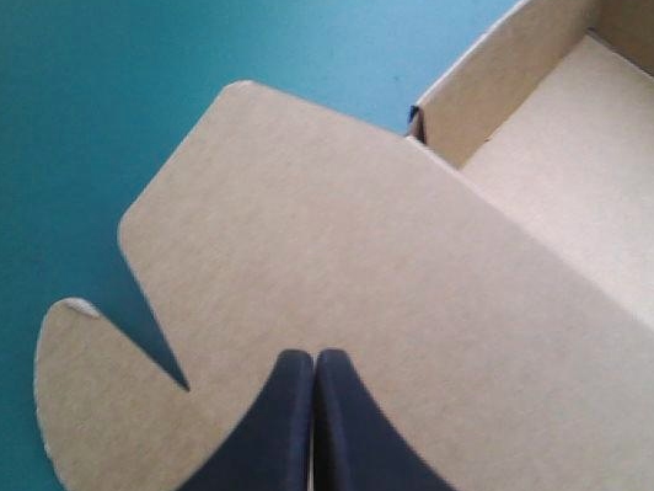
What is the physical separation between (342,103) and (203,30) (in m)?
0.120

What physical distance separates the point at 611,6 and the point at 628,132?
83 millimetres

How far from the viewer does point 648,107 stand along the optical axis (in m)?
0.416

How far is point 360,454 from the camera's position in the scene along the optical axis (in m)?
0.082

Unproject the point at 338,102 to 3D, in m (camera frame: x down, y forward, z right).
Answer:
(-0.101, 0.427, 0.008)

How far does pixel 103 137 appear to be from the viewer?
41.9 cm

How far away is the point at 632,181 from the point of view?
0.401 m

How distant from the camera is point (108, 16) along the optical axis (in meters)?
0.450

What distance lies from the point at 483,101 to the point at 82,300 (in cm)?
27.2

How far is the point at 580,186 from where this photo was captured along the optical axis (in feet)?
1.314

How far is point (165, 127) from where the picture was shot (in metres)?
0.422

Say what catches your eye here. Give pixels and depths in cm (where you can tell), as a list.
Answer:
- tray [602,165]: 40.5 cm
- lid [406,324]

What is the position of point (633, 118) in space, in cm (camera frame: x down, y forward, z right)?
(-8.5, 41.4, 20.4)

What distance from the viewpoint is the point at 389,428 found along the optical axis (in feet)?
0.296
